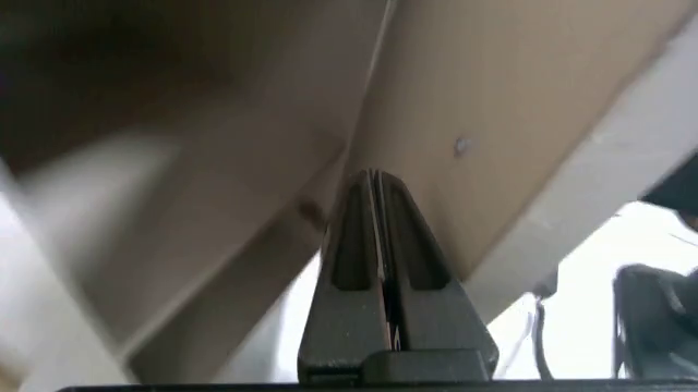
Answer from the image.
Find the distance between the spot at pixel (184,44) and the camera. (Unit: metres) Use a full sentence. The depth of the spot at pixel (184,44) is 0.527 metres.
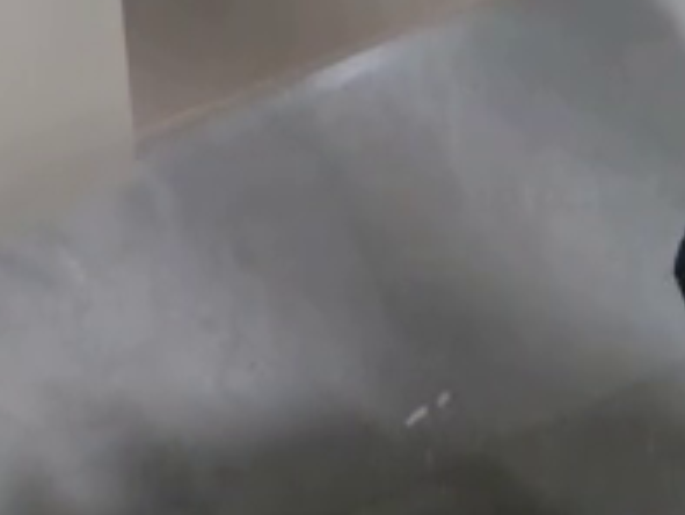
Find the distance between the spot at pixel (558,290) and the camera. (Unit: metres) Use a full sentence. The depth of the spot at pixel (558,290) is 0.731 metres.
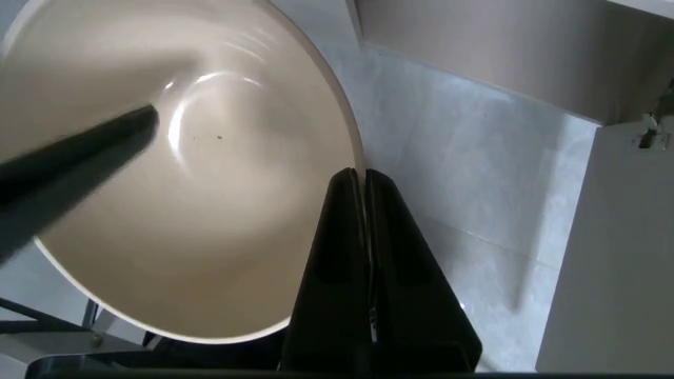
Find the distance between the spot at pixel (617,178) and the camera. (Unit: metres) Use a full sentence. The depth of the spot at pixel (617,178) is 0.424 metres.
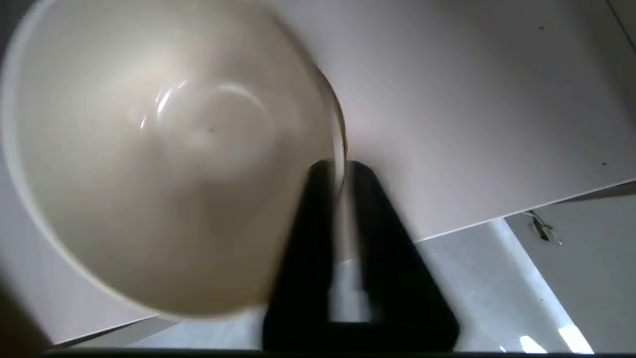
Find the distance between the spot at pixel (237,235) and the camera. (Unit: metres) Use a full sentence. The depth of the spot at pixel (237,235) is 0.173 metres.
